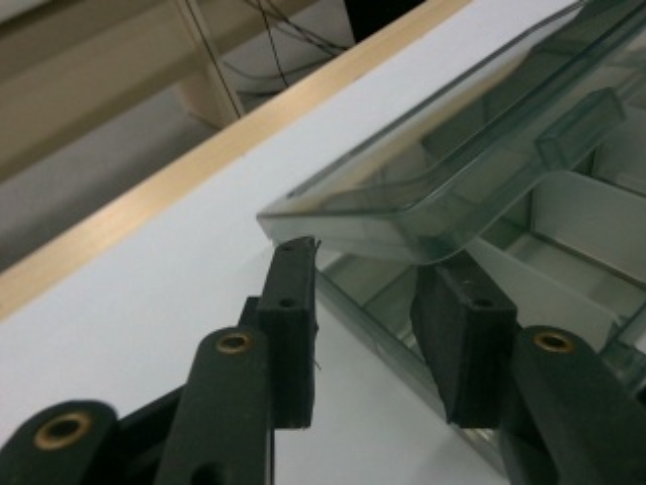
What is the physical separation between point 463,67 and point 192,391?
349mm

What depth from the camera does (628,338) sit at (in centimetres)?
12.4

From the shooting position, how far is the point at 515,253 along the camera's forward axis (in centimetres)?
20.1

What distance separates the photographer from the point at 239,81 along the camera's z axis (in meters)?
2.138

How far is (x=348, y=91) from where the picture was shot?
36.5cm

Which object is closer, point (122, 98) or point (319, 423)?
point (319, 423)

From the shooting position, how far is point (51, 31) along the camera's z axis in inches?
48.65

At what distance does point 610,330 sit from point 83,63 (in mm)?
1543

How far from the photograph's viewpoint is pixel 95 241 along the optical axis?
1.149 ft

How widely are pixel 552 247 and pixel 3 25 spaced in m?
1.474

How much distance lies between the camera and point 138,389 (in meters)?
0.211

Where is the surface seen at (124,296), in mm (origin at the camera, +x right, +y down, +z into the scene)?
(-118, 32, 262)

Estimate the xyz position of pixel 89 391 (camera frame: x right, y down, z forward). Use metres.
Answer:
(-0.116, 0.074, 0.218)

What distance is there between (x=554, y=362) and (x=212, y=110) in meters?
1.926

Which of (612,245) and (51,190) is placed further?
(51,190)

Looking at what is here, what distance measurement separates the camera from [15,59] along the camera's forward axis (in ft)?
3.975

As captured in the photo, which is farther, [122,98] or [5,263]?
[5,263]

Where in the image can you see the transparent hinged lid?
(467, 160)
